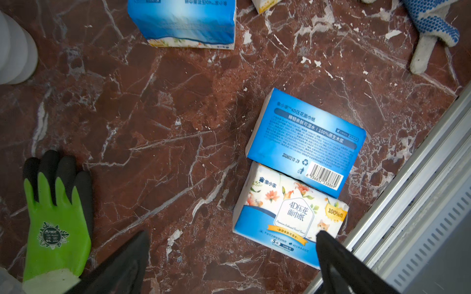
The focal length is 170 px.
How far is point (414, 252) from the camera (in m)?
0.287
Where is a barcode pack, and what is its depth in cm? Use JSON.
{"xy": [305, 144], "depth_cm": 20.6}
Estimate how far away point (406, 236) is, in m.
0.285
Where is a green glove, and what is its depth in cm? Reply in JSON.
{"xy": [58, 189], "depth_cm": 25.3}
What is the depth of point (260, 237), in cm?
21.2
